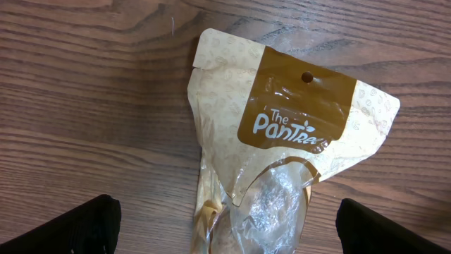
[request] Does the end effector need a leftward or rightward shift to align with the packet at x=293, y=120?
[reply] right
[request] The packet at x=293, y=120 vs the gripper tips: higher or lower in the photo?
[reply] higher
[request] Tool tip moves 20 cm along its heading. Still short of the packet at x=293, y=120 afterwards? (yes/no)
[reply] no
